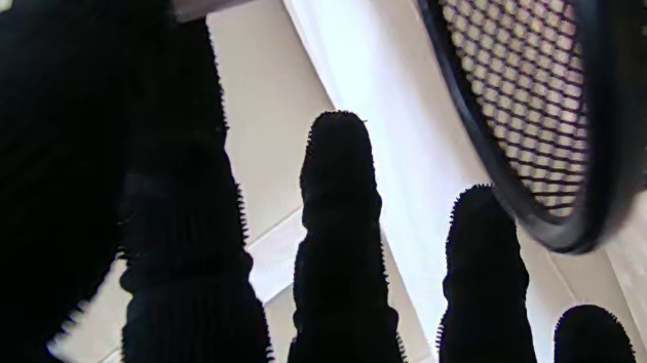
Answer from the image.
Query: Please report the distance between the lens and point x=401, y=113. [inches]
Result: 14.8
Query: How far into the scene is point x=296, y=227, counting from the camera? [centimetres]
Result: 36.9
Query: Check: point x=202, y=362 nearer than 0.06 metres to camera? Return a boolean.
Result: False
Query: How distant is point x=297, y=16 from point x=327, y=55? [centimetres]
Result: 3.8
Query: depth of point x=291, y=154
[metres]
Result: 0.378
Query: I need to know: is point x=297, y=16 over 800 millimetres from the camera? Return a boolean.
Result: False
